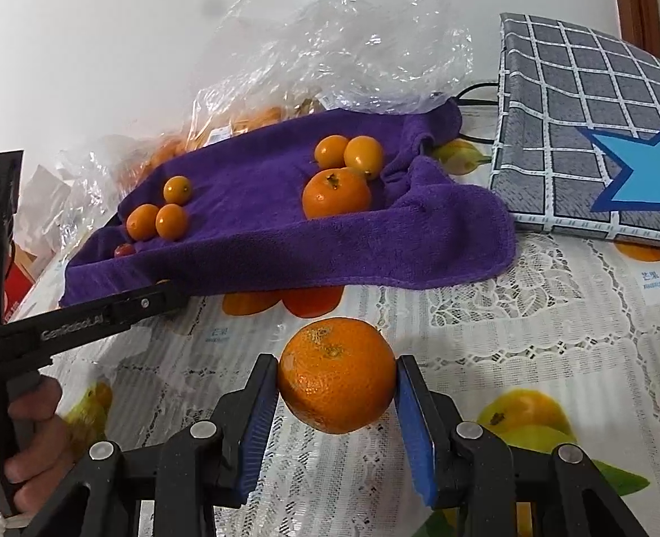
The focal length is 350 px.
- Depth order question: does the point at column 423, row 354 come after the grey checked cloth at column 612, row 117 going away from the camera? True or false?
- False.
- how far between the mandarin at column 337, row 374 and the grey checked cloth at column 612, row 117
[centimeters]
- 29.2 cm.
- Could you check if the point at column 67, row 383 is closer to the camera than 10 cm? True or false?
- False.
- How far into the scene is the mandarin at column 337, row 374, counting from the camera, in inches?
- 4.0 in.
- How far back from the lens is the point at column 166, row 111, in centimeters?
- 54.4 cm.
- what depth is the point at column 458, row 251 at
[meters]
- 0.164 m.
